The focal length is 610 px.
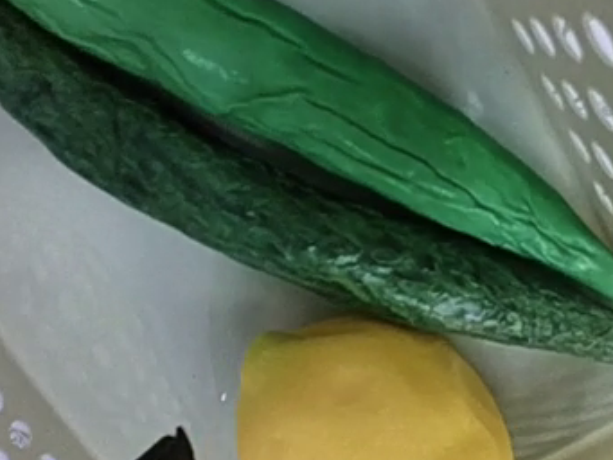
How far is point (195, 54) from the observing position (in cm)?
13.1

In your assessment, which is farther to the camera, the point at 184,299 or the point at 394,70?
the point at 184,299

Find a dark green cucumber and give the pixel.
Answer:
[272, 214]

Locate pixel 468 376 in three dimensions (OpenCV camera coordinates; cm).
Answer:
(4.1, 3.8, 15.1)

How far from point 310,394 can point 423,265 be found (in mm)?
40

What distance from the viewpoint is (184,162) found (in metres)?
0.141

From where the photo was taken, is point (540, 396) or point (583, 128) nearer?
point (583, 128)

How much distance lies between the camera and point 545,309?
144 mm

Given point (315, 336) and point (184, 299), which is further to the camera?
point (184, 299)

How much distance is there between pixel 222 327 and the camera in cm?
18.5

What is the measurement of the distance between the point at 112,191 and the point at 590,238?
0.120 m

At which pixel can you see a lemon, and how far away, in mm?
[376,446], 133 mm

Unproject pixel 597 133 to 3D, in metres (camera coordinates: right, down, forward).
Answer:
(0.059, -0.019, 0.113)

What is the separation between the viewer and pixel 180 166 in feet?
0.463

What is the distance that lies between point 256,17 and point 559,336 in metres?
0.109

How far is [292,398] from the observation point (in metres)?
0.140

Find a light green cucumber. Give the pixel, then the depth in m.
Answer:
(252, 65), 0.131 m

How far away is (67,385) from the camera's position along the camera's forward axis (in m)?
0.202

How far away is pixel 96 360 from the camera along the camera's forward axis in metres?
0.196

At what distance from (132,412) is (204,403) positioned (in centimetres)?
2.8
